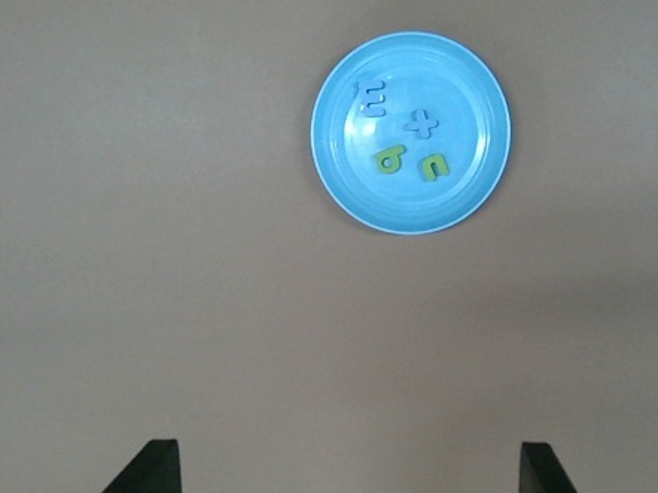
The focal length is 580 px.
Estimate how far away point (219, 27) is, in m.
0.588
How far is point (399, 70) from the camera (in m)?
0.583
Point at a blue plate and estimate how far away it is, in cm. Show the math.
Position in the image: (413, 116)
Endpoints: (410, 32), (410, 233)
Size in pixels = 233 - 32 = 201 px
Real size ≈ 19.8 cm
Depth = focal length · real size / size in pixels = 580 · 19.8 / 201 = 57.1 cm
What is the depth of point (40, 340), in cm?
65.2
